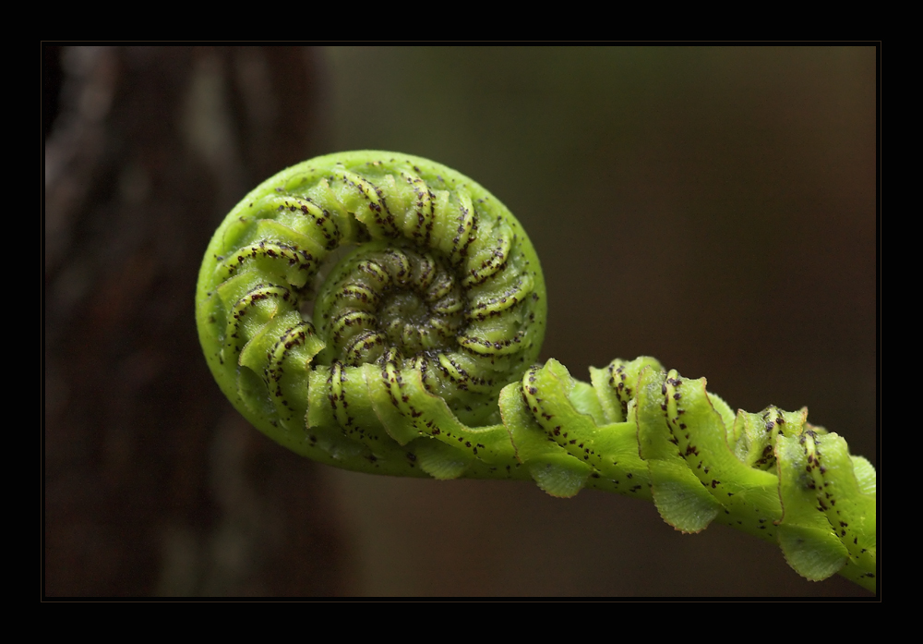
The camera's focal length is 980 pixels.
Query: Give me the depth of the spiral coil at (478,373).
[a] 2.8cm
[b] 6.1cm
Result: [b] 6.1cm
